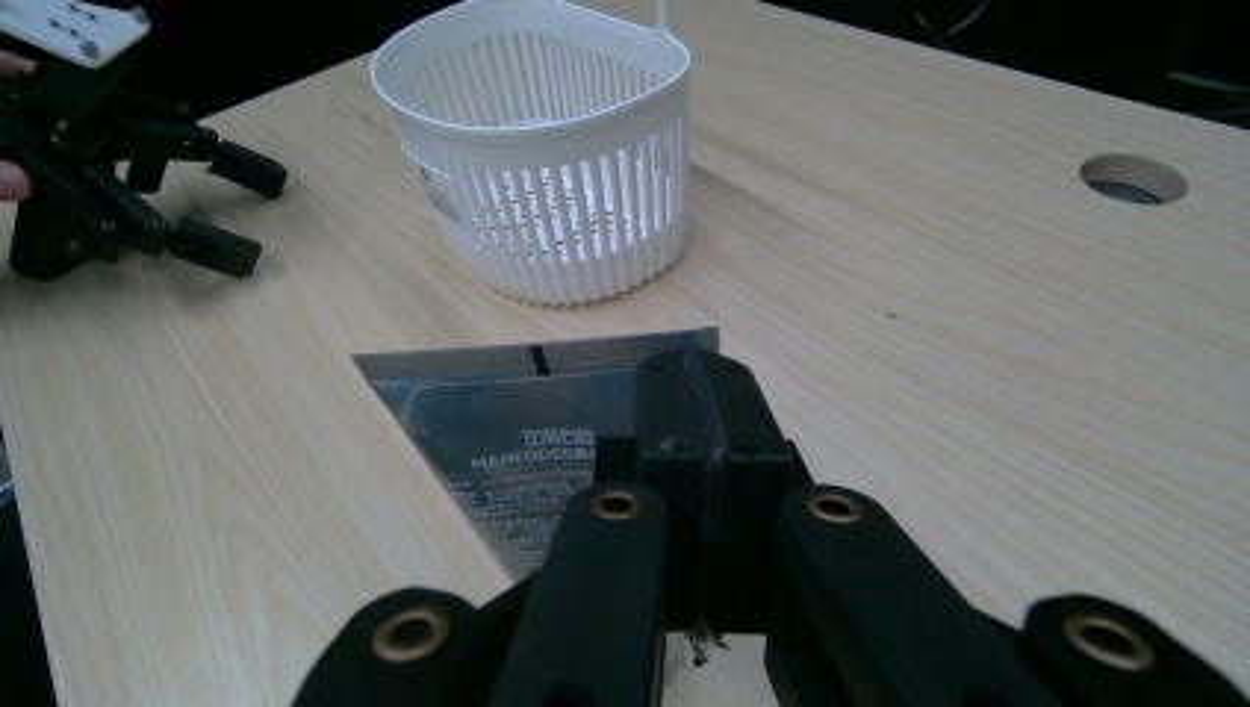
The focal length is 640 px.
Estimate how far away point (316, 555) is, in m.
0.243
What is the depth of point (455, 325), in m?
0.322
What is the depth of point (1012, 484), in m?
0.233
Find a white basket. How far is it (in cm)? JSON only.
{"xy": [535, 89], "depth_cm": 37.7}
